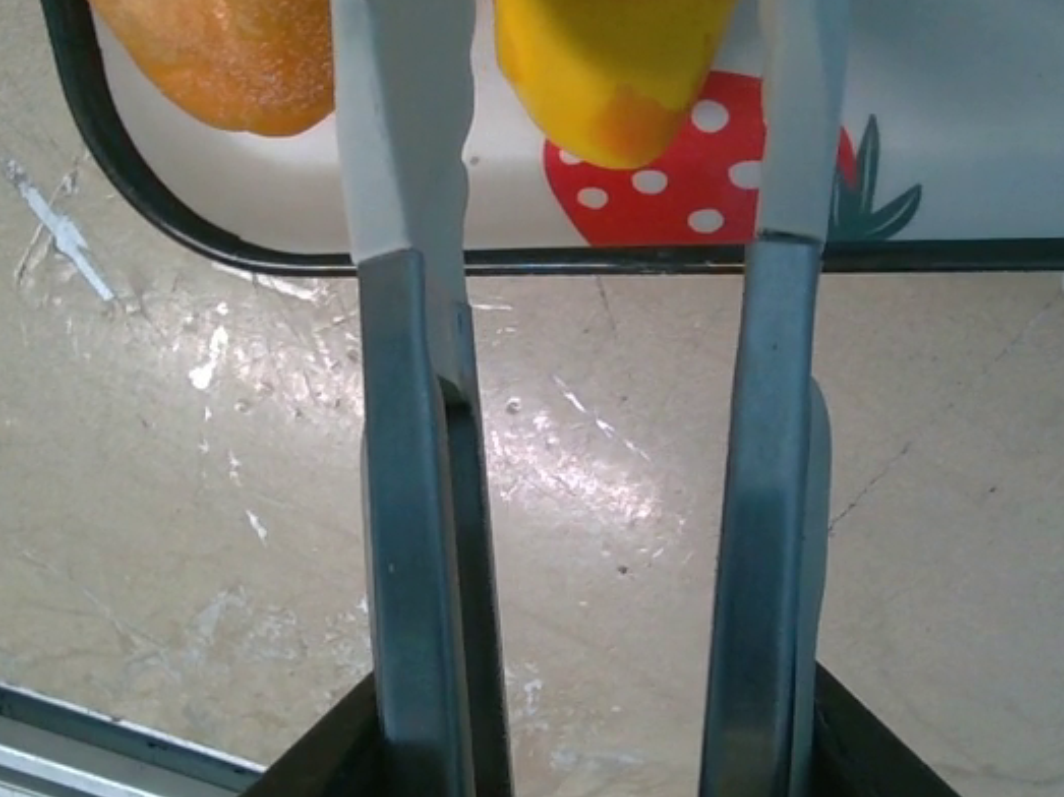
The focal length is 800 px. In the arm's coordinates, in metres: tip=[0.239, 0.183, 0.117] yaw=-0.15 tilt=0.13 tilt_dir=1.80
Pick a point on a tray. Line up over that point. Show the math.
Tray: at (1042, 82)
Spot straight below the gripper: (619, 389)
Error right in the image ≈ 0.090 m
Error up in the image ≈ 0.070 m
Image right, in the arm's axes = (cos(yaw), sin(yaw)) = (cos(-0.15), sin(-0.15)) = (0.989, -0.149)
Image up, in the arm's axes = (-sin(yaw), cos(yaw)) = (0.149, 0.989)
Move = error right × image right + error up × image up = 0.090 × (0.989, -0.149) + 0.070 × (0.149, 0.989) = (0.099, 0.056) m
Target = tip + move = (0.239, 0.183) + (0.099, 0.056) = (0.338, 0.239) m
Distance to move = √(0.099² + 0.056²) = 0.114 m
Lined up before the move (within 0.02 m)? 0.114 ≥ 0.02, so no
